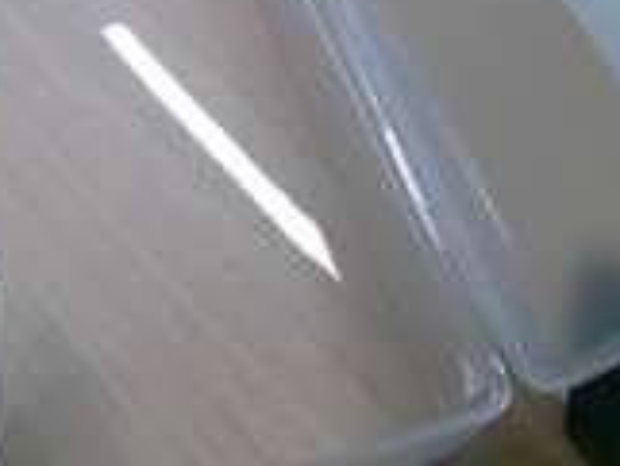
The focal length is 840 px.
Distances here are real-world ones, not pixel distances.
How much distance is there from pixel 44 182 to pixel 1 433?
3.7cm

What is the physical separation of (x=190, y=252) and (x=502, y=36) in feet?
0.158

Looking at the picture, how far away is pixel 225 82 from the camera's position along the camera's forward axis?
0.424 ft

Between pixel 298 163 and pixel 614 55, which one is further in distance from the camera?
pixel 298 163

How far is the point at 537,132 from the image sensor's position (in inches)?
3.92

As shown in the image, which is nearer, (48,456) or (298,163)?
(48,456)

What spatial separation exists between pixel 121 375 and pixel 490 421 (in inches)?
1.83

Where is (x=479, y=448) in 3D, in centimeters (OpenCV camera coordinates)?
(2.0, 2.7, 10.5)

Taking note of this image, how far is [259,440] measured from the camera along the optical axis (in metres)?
0.103

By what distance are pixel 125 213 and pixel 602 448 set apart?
0.223 feet

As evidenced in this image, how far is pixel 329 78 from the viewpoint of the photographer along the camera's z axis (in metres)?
0.129

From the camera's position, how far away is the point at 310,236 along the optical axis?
0.386ft

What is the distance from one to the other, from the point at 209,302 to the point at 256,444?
0.020 m

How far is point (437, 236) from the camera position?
0.351 ft

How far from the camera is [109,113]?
125 millimetres

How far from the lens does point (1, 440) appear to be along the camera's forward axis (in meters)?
0.099

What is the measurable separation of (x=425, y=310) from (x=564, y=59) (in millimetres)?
35

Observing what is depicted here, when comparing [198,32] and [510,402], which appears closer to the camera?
[510,402]

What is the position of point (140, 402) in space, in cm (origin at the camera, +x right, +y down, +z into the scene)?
(-2.2, 2.1, 10.4)

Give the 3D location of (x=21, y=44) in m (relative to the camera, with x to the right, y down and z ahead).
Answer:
(-0.046, -0.030, 0.130)

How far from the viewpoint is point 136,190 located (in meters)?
0.119
